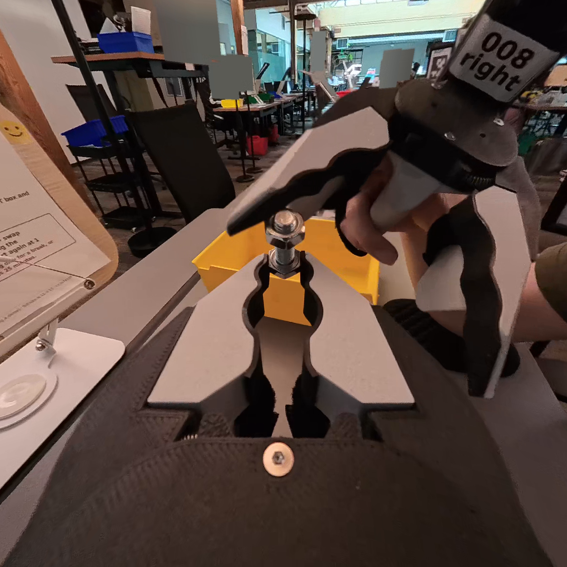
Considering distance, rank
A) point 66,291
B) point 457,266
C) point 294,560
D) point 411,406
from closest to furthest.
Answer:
1. point 294,560
2. point 411,406
3. point 457,266
4. point 66,291

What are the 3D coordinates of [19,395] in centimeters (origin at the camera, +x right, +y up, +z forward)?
(-34.0, -14.4, 34.4)

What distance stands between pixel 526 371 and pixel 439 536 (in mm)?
450

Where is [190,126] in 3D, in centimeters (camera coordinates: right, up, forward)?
(-37.4, 63.9, 103.9)

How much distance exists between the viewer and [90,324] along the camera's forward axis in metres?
0.46

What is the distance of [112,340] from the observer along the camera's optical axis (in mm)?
423

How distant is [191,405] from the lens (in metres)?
0.07

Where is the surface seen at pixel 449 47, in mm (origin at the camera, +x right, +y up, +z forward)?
(1068, 1521, 1615)

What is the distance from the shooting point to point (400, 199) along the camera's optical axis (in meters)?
0.16

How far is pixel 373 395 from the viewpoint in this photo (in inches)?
2.57

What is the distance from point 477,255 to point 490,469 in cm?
9.8

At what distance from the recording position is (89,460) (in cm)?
5.5

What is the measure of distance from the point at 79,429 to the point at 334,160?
127 millimetres

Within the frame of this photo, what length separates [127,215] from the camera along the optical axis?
240.2cm

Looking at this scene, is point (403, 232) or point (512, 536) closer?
point (512, 536)

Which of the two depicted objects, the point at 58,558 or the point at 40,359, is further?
the point at 40,359

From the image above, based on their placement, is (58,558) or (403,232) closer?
(58,558)

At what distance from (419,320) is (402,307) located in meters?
0.03

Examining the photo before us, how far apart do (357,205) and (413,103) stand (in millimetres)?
64

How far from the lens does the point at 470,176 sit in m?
0.14

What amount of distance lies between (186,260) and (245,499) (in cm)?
61.9

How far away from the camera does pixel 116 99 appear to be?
201.6cm

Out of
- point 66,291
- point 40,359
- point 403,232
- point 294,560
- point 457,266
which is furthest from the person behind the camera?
point 40,359
